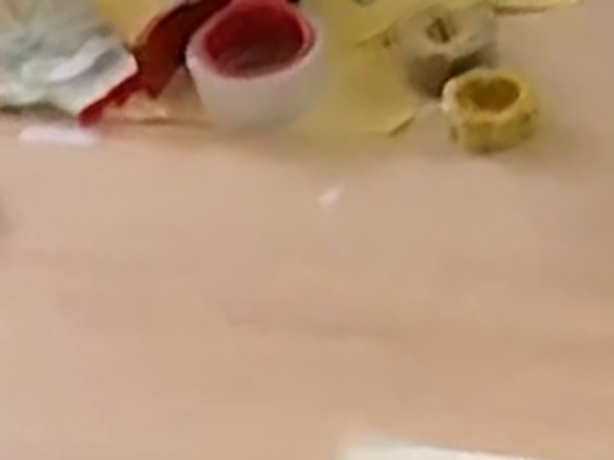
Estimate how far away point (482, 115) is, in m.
0.975
